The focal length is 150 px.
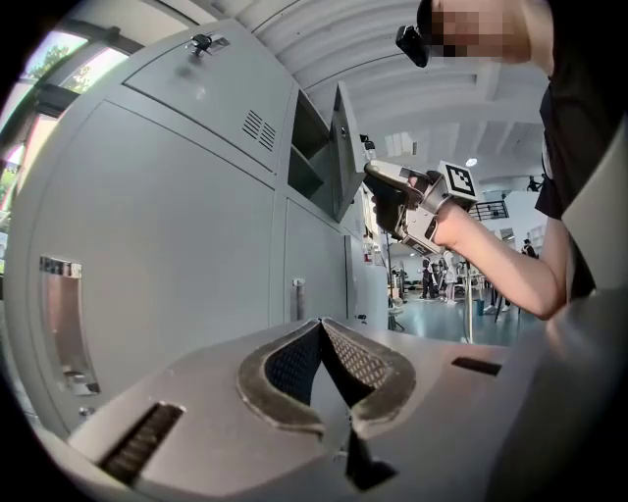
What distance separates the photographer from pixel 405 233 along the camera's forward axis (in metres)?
0.215

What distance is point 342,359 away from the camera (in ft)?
0.254

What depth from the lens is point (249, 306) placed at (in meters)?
0.175

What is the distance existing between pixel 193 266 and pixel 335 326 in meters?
0.142

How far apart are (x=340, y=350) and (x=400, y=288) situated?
17.457ft

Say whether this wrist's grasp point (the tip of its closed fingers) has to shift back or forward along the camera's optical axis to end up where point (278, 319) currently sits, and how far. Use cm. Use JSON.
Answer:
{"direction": "forward", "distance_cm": 10.3}

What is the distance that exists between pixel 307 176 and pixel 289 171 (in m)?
0.072

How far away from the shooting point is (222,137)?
15.3cm

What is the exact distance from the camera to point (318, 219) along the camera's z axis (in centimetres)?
36.2

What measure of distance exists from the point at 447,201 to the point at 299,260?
0.268 metres

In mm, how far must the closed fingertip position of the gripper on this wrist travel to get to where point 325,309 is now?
248

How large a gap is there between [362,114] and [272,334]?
1918mm

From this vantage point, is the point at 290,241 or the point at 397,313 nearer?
the point at 290,241

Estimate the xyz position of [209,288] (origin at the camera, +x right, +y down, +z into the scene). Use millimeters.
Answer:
(-111, 43, 135)

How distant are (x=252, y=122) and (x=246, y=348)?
31.0 centimetres

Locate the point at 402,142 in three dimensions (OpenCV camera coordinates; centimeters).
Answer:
(268.3, -322.8, 355.2)

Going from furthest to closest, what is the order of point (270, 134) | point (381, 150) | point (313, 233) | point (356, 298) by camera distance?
1. point (381, 150)
2. point (356, 298)
3. point (313, 233)
4. point (270, 134)

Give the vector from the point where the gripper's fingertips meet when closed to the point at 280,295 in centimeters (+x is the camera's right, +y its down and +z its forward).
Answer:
(-6.2, 2.1, 11.4)

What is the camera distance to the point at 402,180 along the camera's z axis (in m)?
0.202

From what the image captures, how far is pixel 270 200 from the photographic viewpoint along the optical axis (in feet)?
0.746

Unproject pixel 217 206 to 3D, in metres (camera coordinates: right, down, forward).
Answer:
(-0.113, -0.049, 0.152)

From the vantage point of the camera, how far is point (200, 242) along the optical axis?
0.436 feet

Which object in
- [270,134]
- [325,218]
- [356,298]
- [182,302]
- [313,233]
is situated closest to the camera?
[182,302]

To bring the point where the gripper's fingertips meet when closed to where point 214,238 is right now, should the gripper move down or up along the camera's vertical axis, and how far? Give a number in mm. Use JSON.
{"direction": "up", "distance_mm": 64}

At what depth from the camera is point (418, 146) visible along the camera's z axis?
11.368 ft

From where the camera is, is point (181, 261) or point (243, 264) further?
point (243, 264)

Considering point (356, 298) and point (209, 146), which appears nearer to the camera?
point (209, 146)
